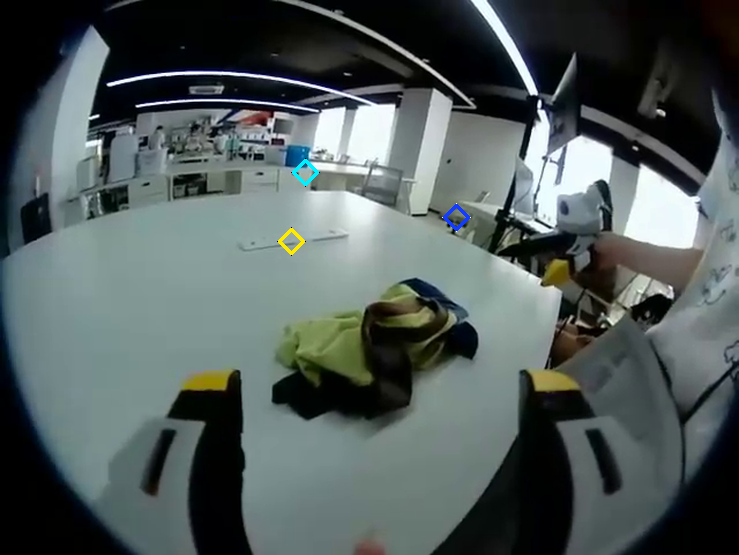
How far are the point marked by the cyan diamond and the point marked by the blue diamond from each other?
2084 mm
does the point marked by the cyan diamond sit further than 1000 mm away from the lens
Yes
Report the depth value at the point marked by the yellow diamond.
567 mm
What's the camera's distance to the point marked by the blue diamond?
3231 mm
